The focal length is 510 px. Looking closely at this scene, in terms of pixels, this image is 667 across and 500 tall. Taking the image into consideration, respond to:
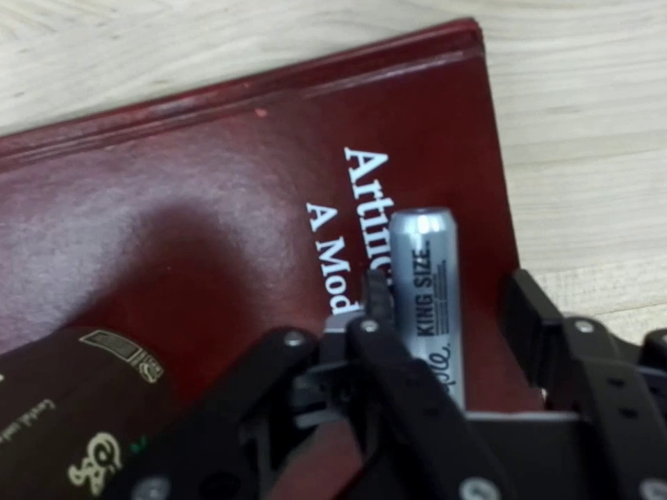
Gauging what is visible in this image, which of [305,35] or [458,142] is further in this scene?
[305,35]

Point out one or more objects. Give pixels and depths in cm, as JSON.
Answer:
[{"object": "marker", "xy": [427, 278], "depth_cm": 15.1}, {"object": "dark red book", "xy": [218, 153], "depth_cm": 16.6}]

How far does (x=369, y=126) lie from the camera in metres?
0.162

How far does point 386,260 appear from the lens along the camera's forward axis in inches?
6.71

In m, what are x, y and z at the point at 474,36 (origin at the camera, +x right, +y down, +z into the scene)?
(0.043, -0.065, 0.154)

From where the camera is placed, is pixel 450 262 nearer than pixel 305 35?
Yes

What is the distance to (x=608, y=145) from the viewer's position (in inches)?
7.66

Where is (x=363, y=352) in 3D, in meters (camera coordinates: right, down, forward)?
(0.007, 0.023, 0.113)

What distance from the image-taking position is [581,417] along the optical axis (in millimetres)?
93

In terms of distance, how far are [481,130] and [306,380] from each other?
0.097m

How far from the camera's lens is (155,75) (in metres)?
0.200

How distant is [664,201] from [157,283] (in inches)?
7.68

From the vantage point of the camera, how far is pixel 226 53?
7.76 inches

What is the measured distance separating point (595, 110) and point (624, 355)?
11.2 cm

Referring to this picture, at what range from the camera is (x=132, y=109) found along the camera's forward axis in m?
0.167

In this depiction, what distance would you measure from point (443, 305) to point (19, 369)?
118mm

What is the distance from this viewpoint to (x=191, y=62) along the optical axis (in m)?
0.198

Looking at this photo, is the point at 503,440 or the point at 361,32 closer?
the point at 503,440
